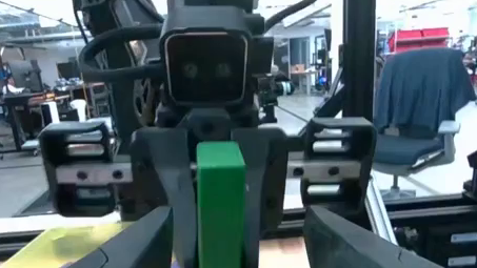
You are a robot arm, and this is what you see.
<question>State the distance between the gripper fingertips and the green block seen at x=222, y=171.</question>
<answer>1.8 cm.</answer>
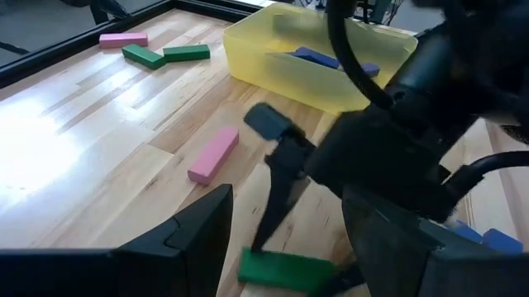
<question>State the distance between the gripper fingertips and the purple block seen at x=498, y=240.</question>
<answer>24.3 cm.</answer>
